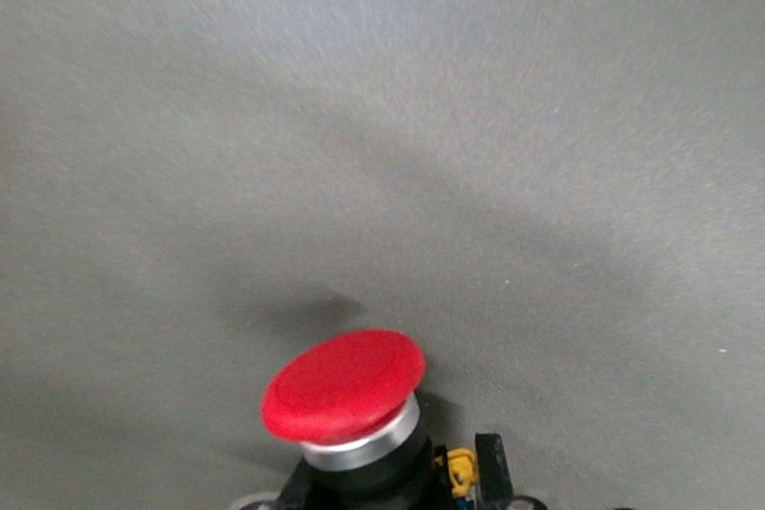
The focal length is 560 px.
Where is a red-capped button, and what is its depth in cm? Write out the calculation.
Location: (337, 395)
Edges: (267, 427), (421, 350)
Size in the image = sqrt((421 - 267)^2 + (427 - 350)^2) = 172 px
True size ≈ 3.9 cm
Depth = focal length * true size / size in the image = 560 * 3.9 / 172 = 12.7 cm
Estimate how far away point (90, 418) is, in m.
0.16
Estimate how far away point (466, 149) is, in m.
0.15
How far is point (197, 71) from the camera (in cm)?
13.7
